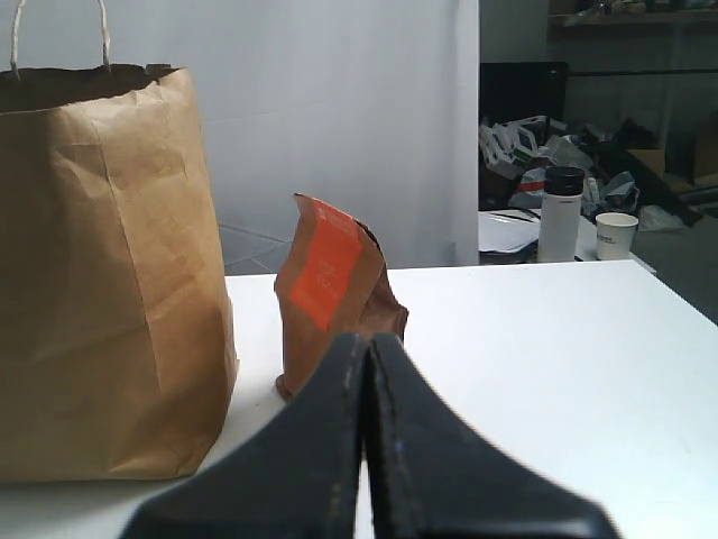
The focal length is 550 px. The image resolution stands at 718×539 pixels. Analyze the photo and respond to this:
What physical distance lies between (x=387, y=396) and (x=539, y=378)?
0.457 m

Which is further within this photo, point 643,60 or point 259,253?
point 643,60

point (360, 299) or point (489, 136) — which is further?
point (489, 136)

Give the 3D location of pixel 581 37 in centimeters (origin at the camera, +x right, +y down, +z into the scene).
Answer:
(123.6, -115.7, 307.8)

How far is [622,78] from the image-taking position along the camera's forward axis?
3088 millimetres

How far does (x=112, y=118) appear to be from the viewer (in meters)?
0.307

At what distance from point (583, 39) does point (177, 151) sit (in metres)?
3.223

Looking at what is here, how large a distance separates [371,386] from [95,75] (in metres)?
0.424

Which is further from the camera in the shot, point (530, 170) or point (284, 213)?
point (530, 170)

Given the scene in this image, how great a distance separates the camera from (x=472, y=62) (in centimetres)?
87.3

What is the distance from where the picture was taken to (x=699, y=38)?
9.470ft

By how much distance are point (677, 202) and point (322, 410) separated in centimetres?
311.2

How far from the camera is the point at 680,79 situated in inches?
117.31

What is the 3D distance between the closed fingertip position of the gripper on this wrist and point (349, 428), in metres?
0.043

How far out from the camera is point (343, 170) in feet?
2.900

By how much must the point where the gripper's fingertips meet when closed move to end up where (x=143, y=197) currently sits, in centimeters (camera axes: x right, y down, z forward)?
(-13.0, -6.4, 21.3)

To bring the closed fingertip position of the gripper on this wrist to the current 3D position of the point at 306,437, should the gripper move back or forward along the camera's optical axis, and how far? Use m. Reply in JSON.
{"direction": "back", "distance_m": 0.046}

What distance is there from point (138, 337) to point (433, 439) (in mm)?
312

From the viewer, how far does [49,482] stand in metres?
0.399

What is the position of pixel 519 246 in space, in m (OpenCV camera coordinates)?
(0.344, -0.002, 1.174)

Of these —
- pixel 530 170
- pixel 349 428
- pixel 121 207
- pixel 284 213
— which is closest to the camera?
pixel 349 428

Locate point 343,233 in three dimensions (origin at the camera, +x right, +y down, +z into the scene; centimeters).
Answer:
(-1.0, -1.0, 39.6)

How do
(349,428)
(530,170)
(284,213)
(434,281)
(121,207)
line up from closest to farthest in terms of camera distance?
(349,428), (121,207), (434,281), (284,213), (530,170)

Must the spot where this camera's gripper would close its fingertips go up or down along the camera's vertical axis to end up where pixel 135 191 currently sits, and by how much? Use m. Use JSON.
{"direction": "up", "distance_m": 0.067}

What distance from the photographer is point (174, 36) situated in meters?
0.779

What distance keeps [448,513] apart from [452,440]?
2.2 cm

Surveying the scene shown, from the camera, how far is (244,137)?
839 mm
